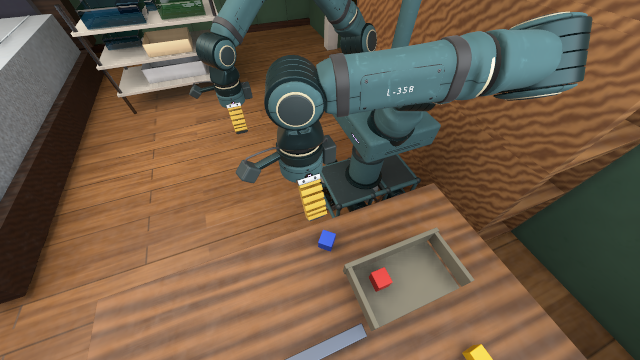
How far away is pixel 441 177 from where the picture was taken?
1.230 metres

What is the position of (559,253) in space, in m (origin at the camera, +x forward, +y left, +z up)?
(1.357, -1.402, -0.430)

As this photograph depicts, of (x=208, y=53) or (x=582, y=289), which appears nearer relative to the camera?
(x=208, y=53)

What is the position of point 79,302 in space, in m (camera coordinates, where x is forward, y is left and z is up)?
(1.309, 1.359, -0.692)

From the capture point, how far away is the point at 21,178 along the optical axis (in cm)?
147.3

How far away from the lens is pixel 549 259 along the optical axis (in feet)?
4.651

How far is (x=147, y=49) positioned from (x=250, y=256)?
233.1 centimetres

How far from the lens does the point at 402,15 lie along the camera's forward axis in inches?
26.52

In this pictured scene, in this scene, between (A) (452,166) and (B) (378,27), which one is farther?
(B) (378,27)

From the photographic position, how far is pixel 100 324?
58.5cm

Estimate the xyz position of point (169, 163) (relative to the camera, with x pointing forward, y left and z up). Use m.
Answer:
(1.964, 1.275, 0.140)

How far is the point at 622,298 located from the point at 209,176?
2.582m

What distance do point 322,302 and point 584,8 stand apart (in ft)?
3.336

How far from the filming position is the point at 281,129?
31.3 centimetres

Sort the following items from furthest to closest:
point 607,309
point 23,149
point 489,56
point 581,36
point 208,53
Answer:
point 23,149 > point 607,309 > point 208,53 > point 581,36 > point 489,56

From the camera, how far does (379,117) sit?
2.510 feet

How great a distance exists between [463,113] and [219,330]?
117.2cm

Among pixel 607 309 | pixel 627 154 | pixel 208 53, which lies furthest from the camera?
pixel 607 309

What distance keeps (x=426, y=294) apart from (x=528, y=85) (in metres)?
0.507

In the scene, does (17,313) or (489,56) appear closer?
(489,56)

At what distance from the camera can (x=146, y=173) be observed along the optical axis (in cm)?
189.4

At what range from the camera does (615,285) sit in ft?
3.810

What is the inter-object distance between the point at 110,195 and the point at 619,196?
3.040 metres
